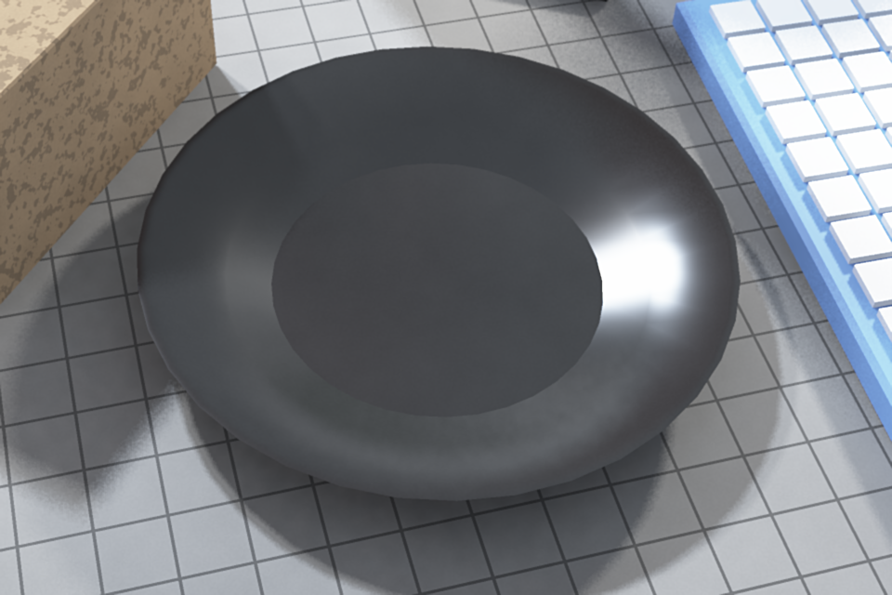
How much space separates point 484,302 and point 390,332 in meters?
0.033

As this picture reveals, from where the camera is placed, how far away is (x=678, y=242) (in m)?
0.506

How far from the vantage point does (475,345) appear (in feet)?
1.605

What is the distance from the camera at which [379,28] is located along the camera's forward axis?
0.592 meters

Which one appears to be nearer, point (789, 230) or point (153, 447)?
point (153, 447)

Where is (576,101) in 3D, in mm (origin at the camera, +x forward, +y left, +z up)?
(542, -46, 69)

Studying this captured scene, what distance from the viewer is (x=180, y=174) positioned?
0.509 meters

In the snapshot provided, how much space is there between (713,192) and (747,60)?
0.075 m

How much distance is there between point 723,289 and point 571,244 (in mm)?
58

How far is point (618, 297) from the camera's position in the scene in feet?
1.646

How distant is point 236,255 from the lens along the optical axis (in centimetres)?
50.3

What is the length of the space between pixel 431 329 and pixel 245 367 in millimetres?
62

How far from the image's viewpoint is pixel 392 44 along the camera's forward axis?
0.586 m

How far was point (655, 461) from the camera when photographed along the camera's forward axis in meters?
0.468

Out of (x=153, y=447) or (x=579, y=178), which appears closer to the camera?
(x=153, y=447)

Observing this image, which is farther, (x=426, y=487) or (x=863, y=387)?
(x=863, y=387)

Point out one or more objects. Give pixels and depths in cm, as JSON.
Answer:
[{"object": "plate", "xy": [438, 273], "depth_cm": 50.8}]

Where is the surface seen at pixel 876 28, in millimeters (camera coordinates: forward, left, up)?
(577, -161, 101)
